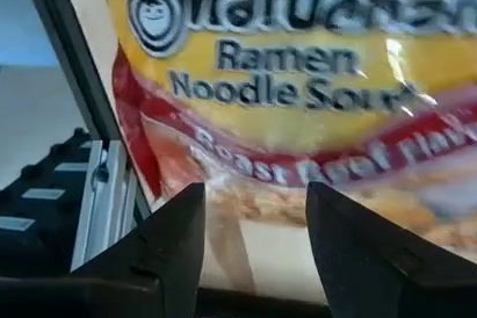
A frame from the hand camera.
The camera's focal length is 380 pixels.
**With depth held fixed, what translation aligns the gripper with the loose red-and-yellow Maruchan packet at <311, 82> in m?**
0.016 to the right, then 0.030 up

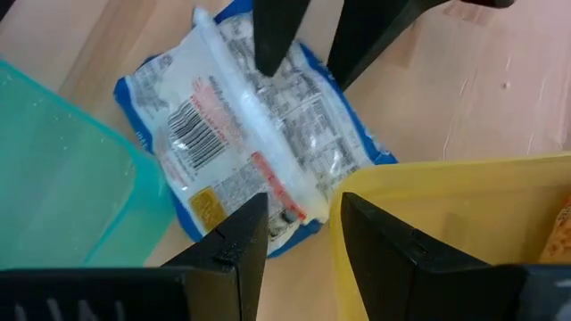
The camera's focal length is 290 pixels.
**With depth held fixed, what translation aligns the gripper with the yellow tray at <446, 222> in m?**
0.081 to the right, then 0.034 down

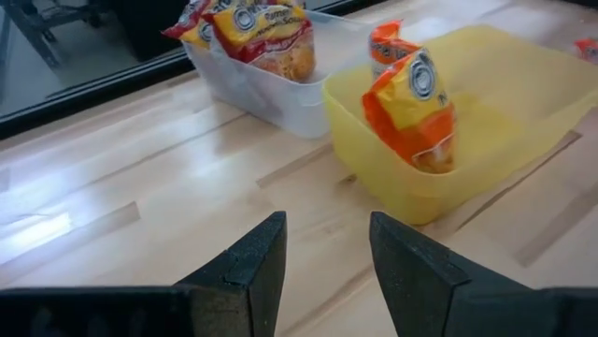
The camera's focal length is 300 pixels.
**With depth held fixed, what translation aligns the gripper with the yellow plastic rectangular tray at <523, 104> in m?**
0.195 to the right, then 0.019 up

